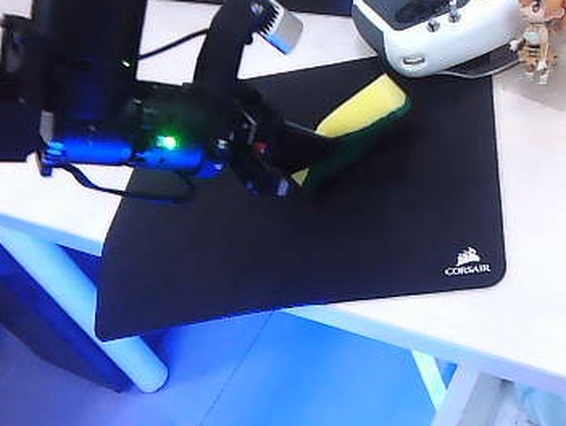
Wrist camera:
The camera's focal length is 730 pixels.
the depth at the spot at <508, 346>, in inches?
About 16.8 in.
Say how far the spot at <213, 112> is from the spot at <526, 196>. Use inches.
About 8.7 in.
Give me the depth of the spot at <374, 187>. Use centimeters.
About 55.1 cm.
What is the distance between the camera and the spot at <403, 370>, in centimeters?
About 129.4 cm.
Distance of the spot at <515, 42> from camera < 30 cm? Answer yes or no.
No.
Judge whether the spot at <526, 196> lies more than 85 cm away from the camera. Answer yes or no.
No.
